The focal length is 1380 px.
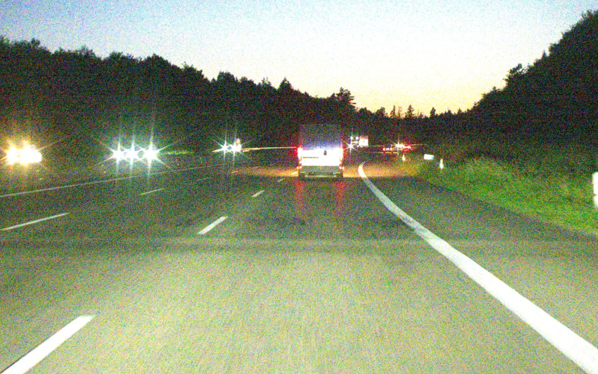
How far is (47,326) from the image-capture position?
11088mm

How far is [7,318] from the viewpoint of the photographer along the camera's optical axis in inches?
461

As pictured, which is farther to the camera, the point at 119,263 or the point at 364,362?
the point at 119,263

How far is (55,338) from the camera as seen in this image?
1040 cm

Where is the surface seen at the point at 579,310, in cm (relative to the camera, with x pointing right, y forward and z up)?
(254, 1248, -111)

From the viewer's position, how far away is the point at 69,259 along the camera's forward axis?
17.2 m

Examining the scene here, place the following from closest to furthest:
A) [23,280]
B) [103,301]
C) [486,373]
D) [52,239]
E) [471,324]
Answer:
1. [486,373]
2. [471,324]
3. [103,301]
4. [23,280]
5. [52,239]

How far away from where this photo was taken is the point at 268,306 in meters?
12.6

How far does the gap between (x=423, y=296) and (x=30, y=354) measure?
487 centimetres

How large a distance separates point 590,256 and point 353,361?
371 inches

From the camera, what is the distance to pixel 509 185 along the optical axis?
130 ft

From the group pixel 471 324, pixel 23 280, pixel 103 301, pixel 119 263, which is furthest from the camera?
pixel 119 263

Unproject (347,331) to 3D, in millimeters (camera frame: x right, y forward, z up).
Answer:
(387, 10916, -1139)

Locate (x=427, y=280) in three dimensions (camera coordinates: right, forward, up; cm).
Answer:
(141, 1506, -101)

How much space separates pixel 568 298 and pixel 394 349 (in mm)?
3910

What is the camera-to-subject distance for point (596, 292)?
45.5 ft

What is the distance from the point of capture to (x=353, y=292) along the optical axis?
13.7 meters

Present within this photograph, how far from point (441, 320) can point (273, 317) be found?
143 centimetres

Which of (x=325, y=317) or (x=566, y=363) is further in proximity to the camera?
(x=325, y=317)

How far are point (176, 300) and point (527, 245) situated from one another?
27.6 ft

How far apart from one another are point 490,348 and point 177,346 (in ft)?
7.54

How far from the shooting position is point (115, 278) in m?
14.9

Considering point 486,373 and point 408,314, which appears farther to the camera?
point 408,314
